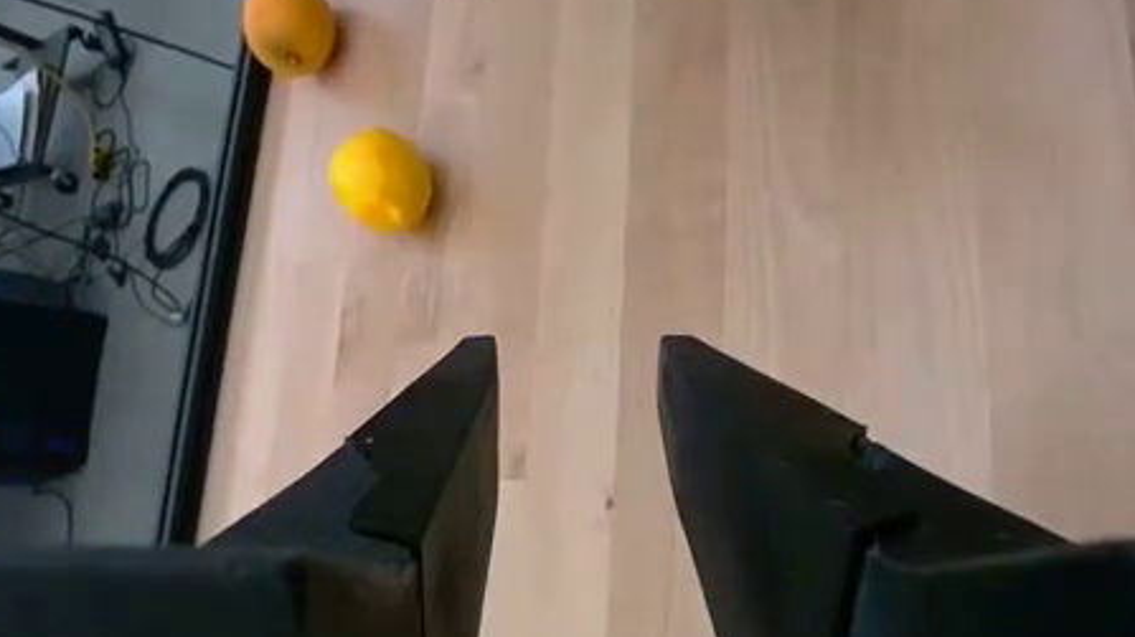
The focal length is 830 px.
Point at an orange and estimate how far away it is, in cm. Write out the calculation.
Location: (288, 21)
Opposite edges: (244, 32), (331, 15)
Size in the image = sqrt((331 - 244)^2 + (32 - 15)^2) = 89 px
Physical size: about 5.7 cm
Distance from the camera = focal length * physical size / size in the image = 830 * 5.7 / 89 = 53.2 cm
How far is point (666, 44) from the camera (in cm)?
38.2
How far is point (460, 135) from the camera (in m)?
0.454
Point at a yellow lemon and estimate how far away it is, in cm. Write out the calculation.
Location: (379, 171)
Opposite edges: (344, 142), (421, 219)
Size in the image = sqrt((421 - 344)^2 + (219 - 142)^2) = 109 px
Physical size: about 5.8 cm
Distance from the camera = focal length * physical size / size in the image = 830 * 5.8 / 109 = 44.2 cm
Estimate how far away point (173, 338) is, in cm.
226.6
